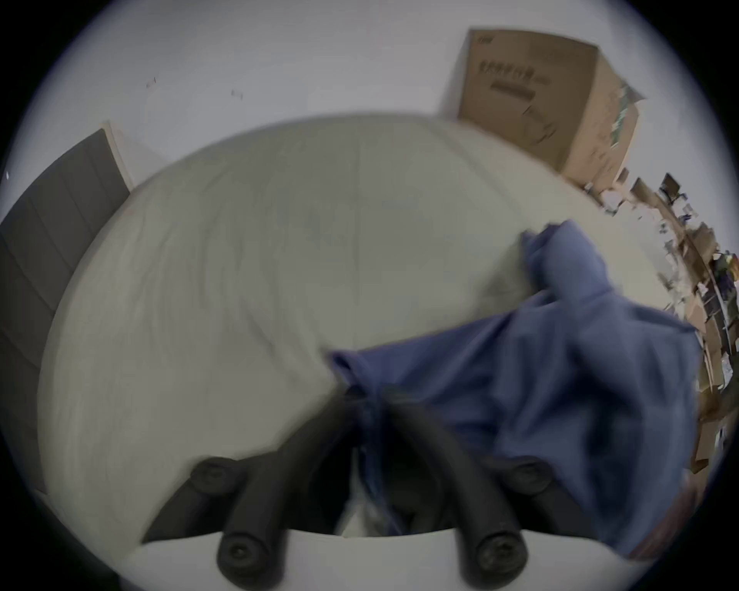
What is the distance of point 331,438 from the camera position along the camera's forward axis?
0.065 meters

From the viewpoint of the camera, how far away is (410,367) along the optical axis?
0.434 ft

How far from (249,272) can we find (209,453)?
0.150 m

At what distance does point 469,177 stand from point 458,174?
1.9cm

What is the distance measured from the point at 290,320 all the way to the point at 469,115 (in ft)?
3.526

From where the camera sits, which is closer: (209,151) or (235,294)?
(235,294)

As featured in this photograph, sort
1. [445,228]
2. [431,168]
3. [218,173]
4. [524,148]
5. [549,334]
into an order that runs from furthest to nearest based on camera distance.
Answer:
[524,148], [218,173], [431,168], [445,228], [549,334]

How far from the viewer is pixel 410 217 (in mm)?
223

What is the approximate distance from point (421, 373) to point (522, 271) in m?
0.149

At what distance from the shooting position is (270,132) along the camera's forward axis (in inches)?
23.57

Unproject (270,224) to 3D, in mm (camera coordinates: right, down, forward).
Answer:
(-110, -80, 219)

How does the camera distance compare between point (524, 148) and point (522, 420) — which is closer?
point (522, 420)

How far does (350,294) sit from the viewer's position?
16.4 cm

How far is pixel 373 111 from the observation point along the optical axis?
2.224 feet

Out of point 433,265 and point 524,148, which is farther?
point 524,148

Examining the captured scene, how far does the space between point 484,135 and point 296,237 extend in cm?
84.7

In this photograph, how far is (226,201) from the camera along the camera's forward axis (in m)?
0.266

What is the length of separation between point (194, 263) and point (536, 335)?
32.0 centimetres

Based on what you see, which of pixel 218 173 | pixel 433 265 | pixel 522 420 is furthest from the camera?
pixel 218 173

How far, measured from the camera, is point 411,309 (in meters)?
0.157

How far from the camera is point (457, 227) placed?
8.51 inches

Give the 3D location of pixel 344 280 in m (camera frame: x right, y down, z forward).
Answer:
(-0.020, -0.013, 0.172)

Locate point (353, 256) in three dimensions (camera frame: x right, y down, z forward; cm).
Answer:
(-1.4, -3.5, 18.7)
